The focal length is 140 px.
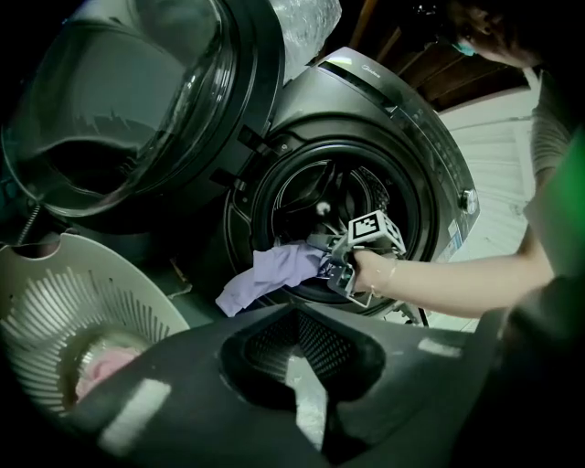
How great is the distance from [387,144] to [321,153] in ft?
0.431

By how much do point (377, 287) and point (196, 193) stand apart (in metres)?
0.343

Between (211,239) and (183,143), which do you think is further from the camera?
(211,239)

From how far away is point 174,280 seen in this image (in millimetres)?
372

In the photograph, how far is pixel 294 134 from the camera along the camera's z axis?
23.1 cm

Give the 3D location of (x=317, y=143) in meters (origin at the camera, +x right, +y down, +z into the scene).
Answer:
(0.047, -0.174, 0.232)

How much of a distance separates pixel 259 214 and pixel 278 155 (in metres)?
0.129

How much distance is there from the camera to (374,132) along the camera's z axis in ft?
0.660

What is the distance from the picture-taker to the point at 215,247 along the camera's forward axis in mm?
323

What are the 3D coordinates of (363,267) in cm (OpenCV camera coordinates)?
(11.8, 5.4, 21.3)

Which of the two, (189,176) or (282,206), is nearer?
(189,176)

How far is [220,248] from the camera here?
0.319 m

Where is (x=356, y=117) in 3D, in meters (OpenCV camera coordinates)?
(0.118, -0.218, 0.194)

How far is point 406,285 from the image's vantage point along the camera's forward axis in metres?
0.171

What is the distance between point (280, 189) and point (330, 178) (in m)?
0.468

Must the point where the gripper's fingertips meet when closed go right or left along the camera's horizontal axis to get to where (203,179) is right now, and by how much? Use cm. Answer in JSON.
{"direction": "left", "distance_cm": 15.6}

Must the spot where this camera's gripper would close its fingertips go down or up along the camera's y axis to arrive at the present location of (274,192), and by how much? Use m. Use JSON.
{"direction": "up", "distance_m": 0.143}

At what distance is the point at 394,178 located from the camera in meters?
0.228

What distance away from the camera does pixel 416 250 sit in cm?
25.8

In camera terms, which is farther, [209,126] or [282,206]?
[282,206]

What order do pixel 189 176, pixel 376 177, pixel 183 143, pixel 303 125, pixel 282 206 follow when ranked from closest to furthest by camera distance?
pixel 183 143 < pixel 189 176 < pixel 303 125 < pixel 376 177 < pixel 282 206

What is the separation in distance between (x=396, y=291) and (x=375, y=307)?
19.5 centimetres

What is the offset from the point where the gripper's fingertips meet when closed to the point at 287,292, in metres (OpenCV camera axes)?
(-0.022, 0.091, 0.225)

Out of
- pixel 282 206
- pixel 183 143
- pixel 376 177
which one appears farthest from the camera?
pixel 282 206

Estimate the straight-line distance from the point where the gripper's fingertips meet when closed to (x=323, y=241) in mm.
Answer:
209

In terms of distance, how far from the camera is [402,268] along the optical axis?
180 mm

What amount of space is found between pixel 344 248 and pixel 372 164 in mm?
177
